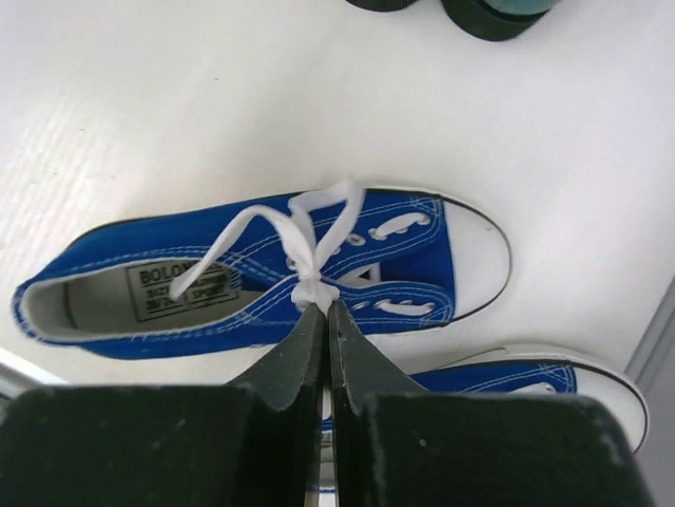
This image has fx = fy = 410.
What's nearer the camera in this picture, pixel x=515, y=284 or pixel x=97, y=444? pixel x=97, y=444
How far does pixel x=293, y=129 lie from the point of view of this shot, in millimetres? 270 millimetres
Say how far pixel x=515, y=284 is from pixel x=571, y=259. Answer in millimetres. 44 millimetres
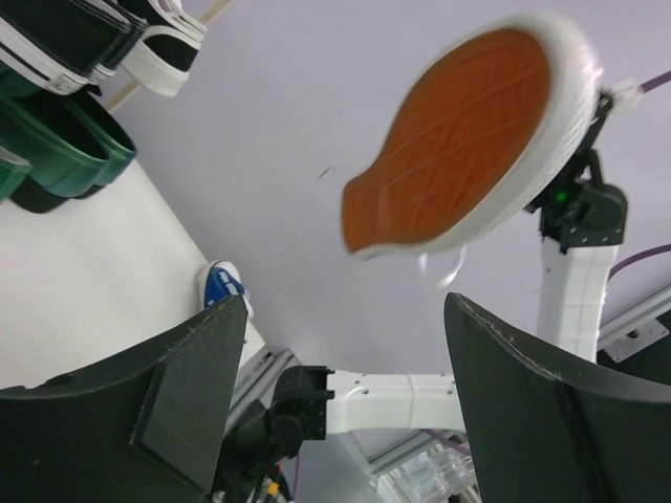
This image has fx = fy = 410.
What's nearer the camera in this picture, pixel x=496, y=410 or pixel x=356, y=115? pixel x=496, y=410
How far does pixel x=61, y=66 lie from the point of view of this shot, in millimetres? 291 millimetres
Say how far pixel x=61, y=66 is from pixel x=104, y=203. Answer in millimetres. 360 millimetres
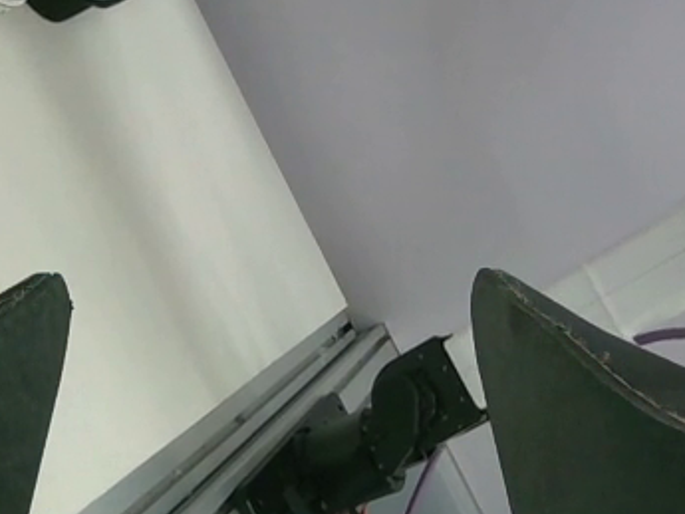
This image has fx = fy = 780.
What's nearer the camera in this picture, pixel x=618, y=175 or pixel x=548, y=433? pixel x=548, y=433
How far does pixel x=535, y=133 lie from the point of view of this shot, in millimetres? 800 millimetres
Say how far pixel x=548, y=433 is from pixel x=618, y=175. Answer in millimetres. 726 millimetres
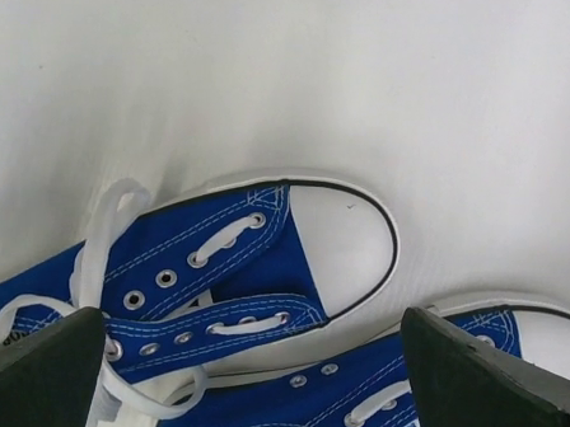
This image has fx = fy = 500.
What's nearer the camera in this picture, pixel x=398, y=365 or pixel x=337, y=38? pixel x=398, y=365
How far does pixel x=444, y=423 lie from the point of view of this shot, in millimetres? 115 millimetres
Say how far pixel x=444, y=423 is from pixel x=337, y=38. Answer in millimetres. 232 millimetres
